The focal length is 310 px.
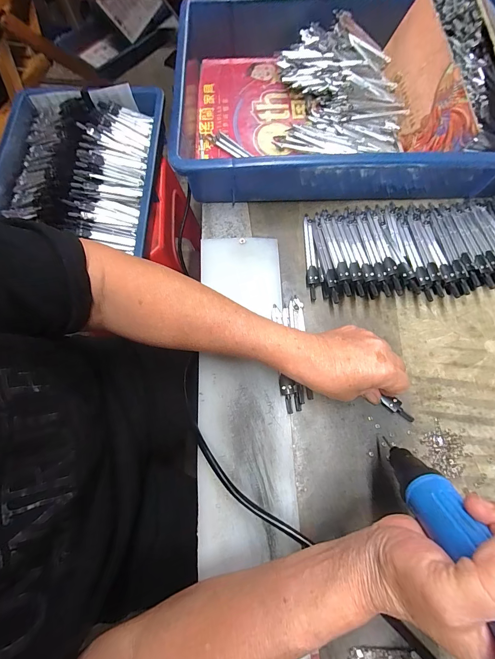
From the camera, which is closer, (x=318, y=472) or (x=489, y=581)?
(x=489, y=581)

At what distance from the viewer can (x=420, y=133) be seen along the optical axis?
14.88 inches

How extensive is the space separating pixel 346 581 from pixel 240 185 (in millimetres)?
372

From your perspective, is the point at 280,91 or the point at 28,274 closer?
the point at 28,274

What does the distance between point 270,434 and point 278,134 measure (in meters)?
0.386

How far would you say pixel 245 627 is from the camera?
198 millimetres

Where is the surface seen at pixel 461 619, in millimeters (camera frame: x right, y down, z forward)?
(98, 133, 140)

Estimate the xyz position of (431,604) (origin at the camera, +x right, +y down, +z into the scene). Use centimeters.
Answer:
(8.9, 13.2, 14.7)

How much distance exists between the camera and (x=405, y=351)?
0.336m

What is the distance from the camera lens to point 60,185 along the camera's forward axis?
522 mm

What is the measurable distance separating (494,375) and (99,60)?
67.57 inches

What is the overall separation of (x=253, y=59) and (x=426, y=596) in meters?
0.615

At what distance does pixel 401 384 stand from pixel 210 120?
42.1 cm

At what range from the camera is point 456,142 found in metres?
0.331

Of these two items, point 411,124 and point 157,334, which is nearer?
point 157,334

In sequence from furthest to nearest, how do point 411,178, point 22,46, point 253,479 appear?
point 22,46 > point 411,178 > point 253,479

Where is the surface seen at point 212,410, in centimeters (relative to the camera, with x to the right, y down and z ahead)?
(-3.6, 8.3, 31.2)

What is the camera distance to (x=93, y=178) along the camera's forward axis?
1.664 ft

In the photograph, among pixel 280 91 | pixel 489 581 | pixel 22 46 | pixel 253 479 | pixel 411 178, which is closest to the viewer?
pixel 489 581

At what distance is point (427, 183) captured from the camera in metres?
0.380

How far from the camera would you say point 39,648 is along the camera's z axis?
0.591 ft

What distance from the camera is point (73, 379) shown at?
25.4 cm

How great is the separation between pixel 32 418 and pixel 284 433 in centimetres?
21.1
